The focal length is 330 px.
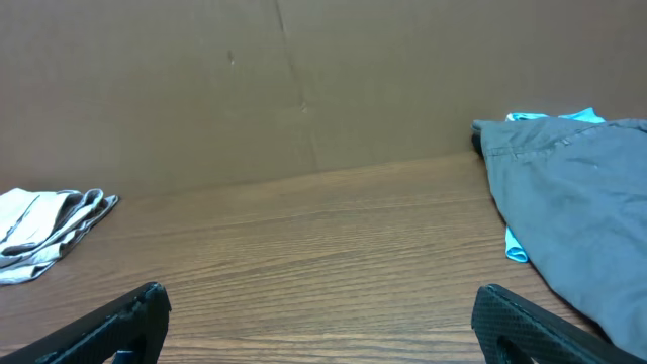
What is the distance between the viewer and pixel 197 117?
2.015 feet

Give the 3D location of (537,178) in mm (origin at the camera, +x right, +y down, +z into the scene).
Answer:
(264, -3, 397)

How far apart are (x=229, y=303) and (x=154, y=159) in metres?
0.423

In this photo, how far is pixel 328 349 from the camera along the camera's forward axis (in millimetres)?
291

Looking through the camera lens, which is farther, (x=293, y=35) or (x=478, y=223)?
(x=293, y=35)

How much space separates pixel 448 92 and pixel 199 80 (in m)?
0.434

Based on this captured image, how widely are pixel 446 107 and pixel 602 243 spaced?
332mm

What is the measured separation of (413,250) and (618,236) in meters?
0.186

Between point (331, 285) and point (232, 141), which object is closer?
point (331, 285)

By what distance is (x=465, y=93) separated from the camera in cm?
55.6

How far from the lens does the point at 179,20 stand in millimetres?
534

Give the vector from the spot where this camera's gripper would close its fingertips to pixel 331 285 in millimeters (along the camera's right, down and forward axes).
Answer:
(12, 81, 268)

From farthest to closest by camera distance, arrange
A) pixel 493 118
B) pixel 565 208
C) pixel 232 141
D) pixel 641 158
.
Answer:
pixel 232 141
pixel 493 118
pixel 641 158
pixel 565 208

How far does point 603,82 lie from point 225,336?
0.676 metres

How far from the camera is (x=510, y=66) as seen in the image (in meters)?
0.531

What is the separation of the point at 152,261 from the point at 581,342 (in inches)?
20.53

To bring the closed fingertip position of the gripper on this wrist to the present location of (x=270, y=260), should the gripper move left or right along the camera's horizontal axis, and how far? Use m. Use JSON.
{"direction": "left", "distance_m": 0.065}

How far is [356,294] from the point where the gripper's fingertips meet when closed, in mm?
265

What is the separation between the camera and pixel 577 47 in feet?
1.682

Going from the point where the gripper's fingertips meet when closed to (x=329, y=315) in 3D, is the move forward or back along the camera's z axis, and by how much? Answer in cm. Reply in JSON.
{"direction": "forward", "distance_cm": 23.0}

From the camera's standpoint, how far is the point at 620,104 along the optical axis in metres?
0.547

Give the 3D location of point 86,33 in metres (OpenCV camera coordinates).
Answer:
(-0.401, -0.252, 0.556)

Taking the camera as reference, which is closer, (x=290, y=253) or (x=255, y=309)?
(x=255, y=309)

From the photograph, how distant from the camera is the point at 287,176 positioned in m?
0.658

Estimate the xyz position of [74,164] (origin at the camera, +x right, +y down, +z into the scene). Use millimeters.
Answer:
(-524, -35, 691)

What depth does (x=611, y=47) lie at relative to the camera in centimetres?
51.1

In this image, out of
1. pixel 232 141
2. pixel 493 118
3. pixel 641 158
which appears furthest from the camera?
pixel 232 141
